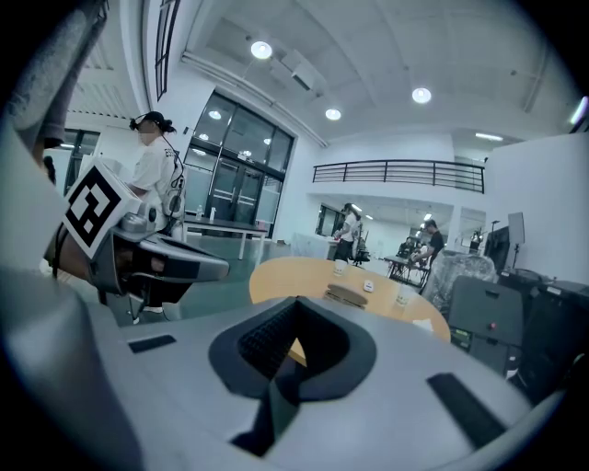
Input: How far from the camera would you say the case at x=346, y=295 is?
Output: 47 cm
Input: Which is the closer of the two, the point at x=340, y=233 or the point at x=319, y=229?
Output: The point at x=340, y=233
Input: the depth at the point at x=319, y=155?
Output: 556 cm
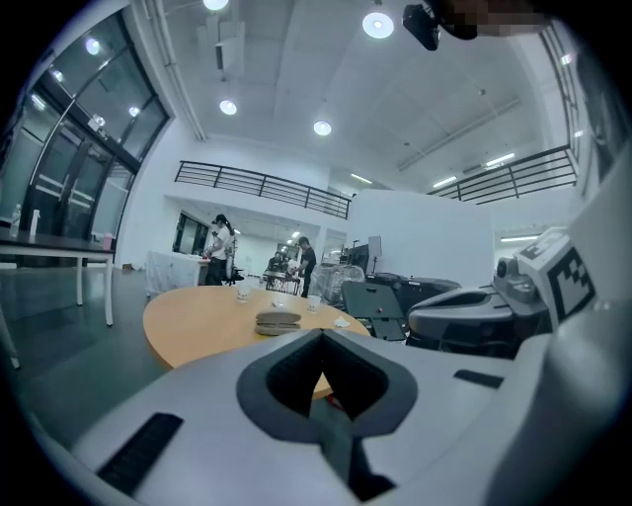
Input: How far from the camera would you say the case at x=276, y=323 is?
Output: 49 cm
Input: Which is the closer of the two, the point at x=365, y=342 or the point at x=240, y=132?
Output: The point at x=365, y=342
Input: the depth at the point at x=254, y=138?
Output: 392 cm
